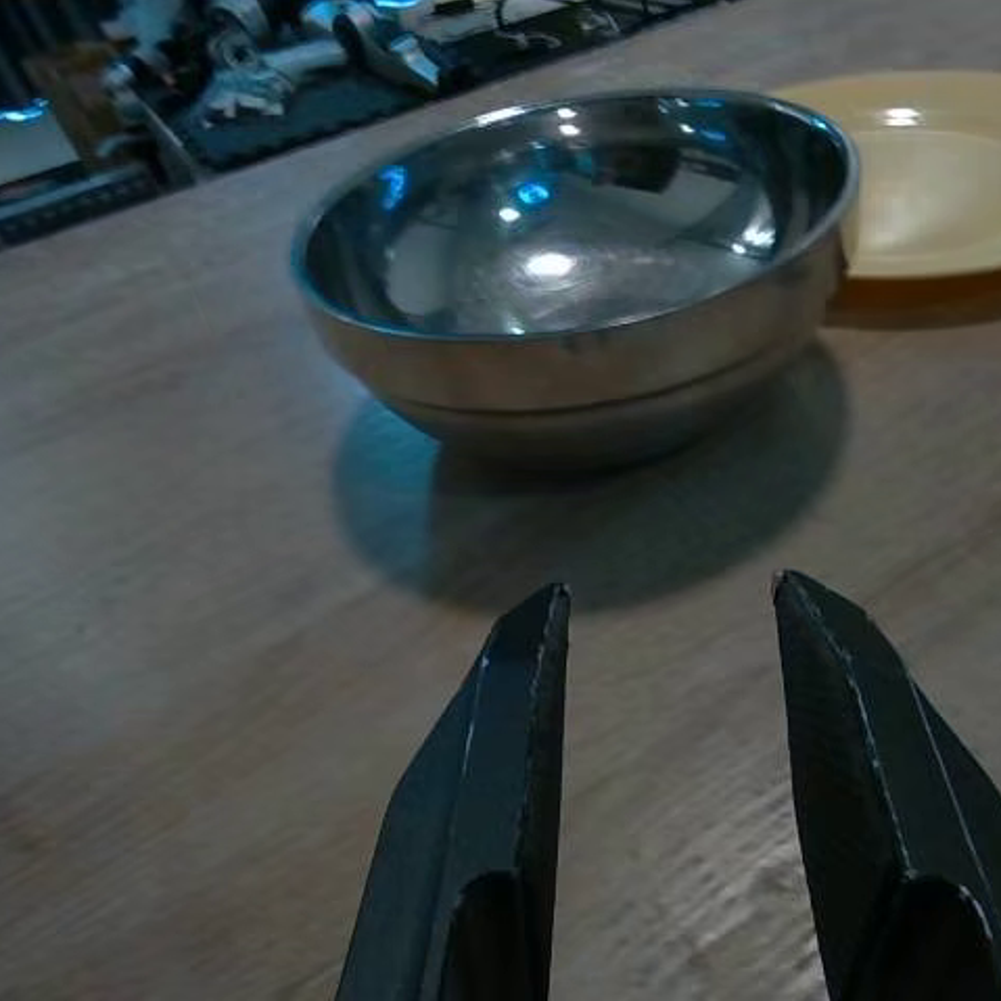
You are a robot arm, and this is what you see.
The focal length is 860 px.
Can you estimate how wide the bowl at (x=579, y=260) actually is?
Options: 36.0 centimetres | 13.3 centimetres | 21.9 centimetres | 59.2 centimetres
13.3 centimetres
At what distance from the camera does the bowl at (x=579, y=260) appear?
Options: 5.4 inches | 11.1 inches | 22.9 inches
11.1 inches
